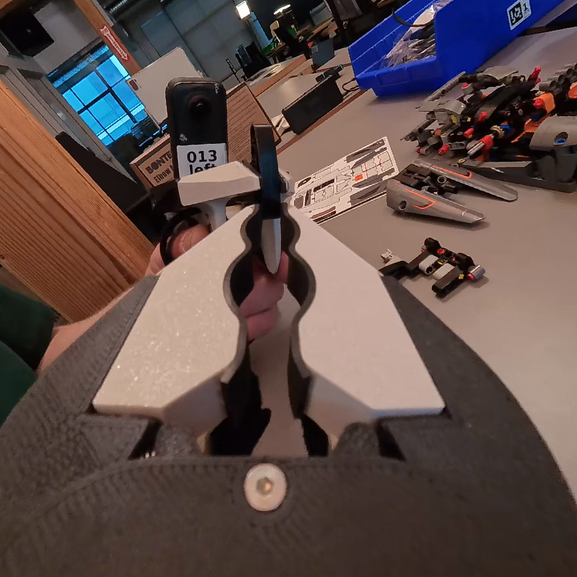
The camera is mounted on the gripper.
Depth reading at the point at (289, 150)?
0.695 meters
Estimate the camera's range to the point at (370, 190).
0.403 meters
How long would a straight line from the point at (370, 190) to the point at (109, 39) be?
5.189 meters
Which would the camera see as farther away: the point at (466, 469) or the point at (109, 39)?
the point at (109, 39)
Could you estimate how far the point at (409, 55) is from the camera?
0.538 meters
